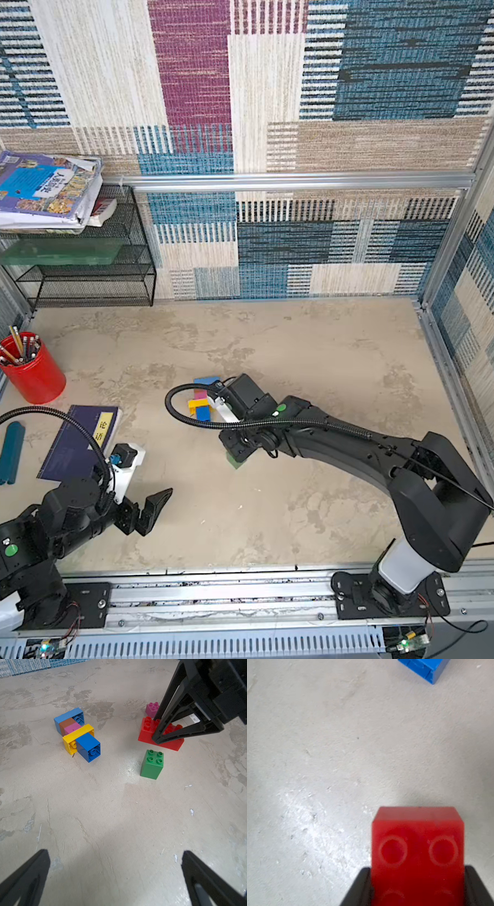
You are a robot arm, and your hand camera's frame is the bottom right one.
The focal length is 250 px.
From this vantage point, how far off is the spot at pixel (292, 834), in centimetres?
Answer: 20.2 cm.
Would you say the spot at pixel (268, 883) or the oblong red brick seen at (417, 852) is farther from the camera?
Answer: The spot at pixel (268, 883).
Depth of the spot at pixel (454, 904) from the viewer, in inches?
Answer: 3.4 in.
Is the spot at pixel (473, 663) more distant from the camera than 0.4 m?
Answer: No.
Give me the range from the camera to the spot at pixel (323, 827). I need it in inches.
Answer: 7.8 in.
